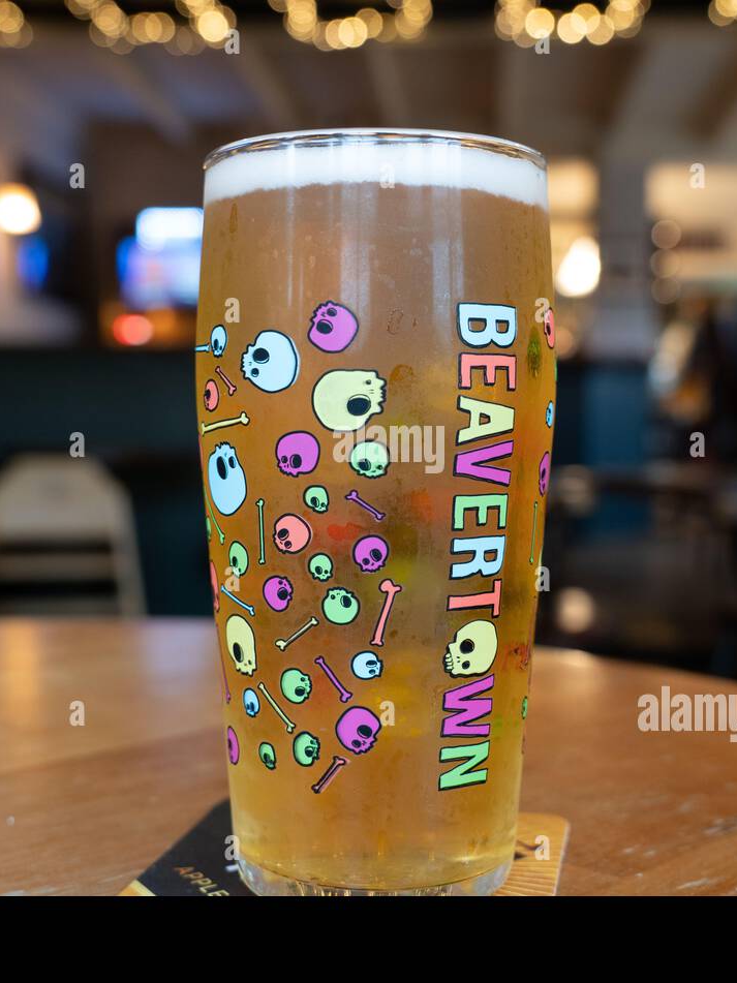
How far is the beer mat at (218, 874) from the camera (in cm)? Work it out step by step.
Opposite edges: (169, 848), (567, 848)
True span ≈ 16.7 cm
Apparent span = 567 - 169 = 398 px
Focal length ≈ 1040 px
Distance = focal length · true span / apparent span = 1040 · 16.7 / 398 = 43.6 cm
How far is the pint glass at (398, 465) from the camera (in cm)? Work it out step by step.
Opposite edges: (374, 129), (374, 893)
True span ≈ 30.2 cm
Apparent span = 893 - 129 = 764 px
Distance = focal length · true span / apparent span = 1040 · 30.2 / 764 = 41.1 cm
